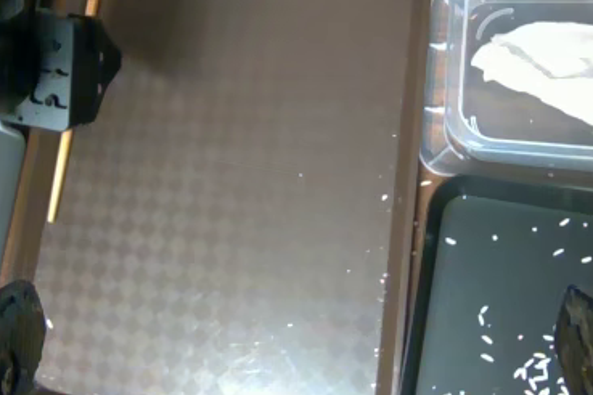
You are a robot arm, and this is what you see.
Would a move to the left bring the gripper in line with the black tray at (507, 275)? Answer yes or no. no
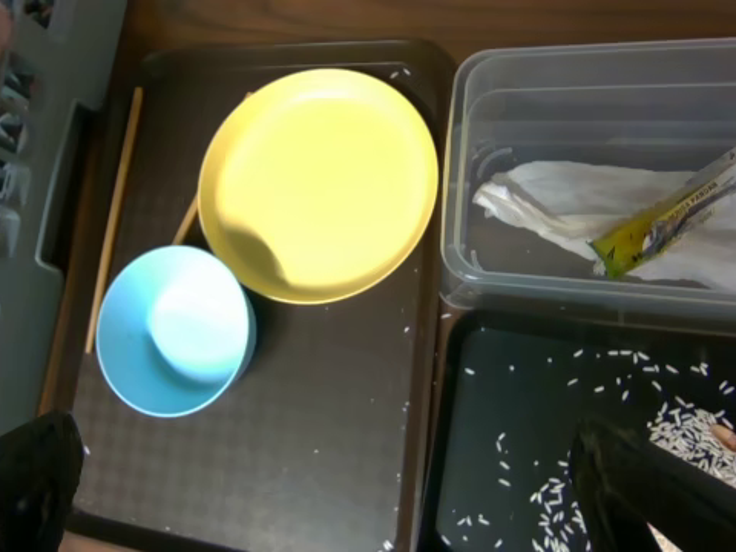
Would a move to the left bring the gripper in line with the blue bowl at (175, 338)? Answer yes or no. yes
